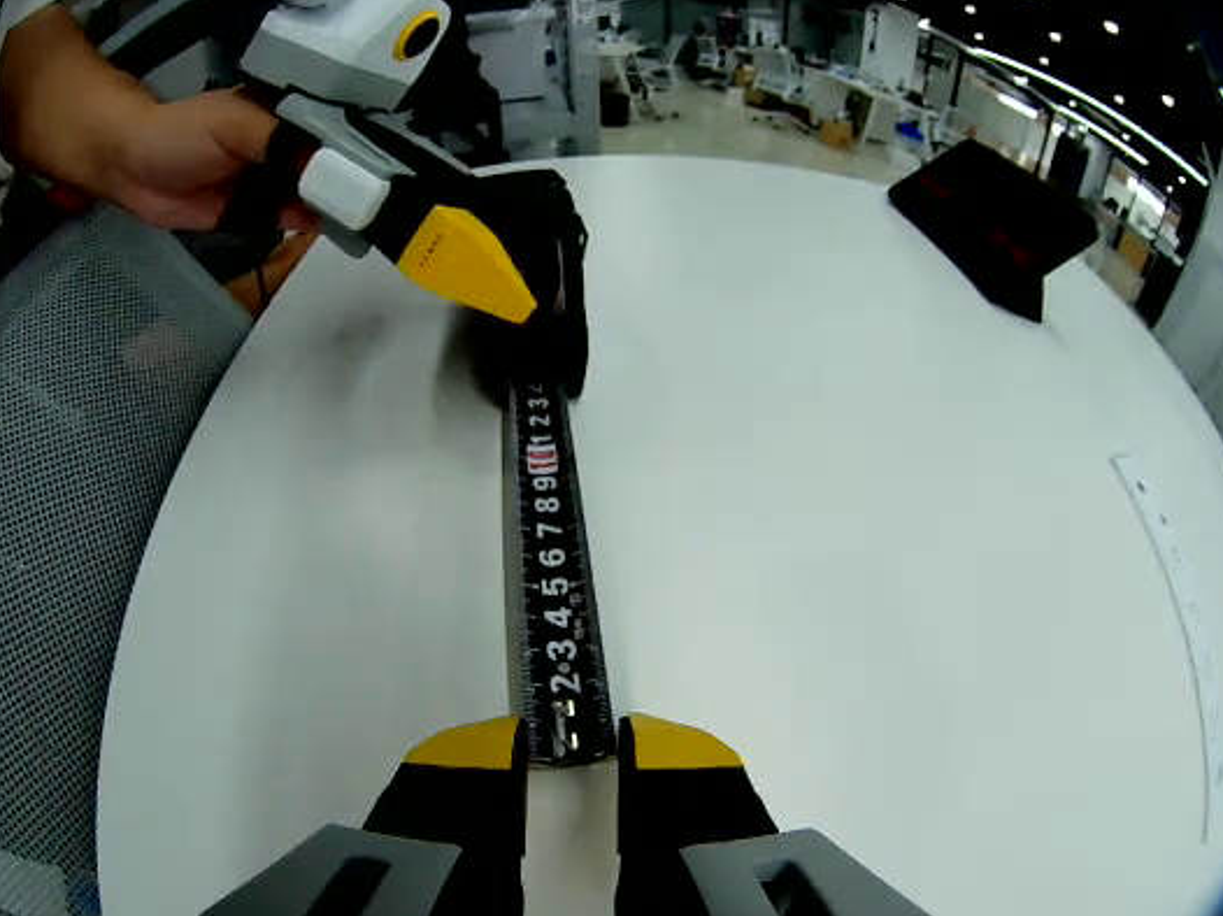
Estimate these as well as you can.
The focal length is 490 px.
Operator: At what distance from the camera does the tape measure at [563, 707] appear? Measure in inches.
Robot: 4.6 in
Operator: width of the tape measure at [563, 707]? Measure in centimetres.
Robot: 2.4 cm
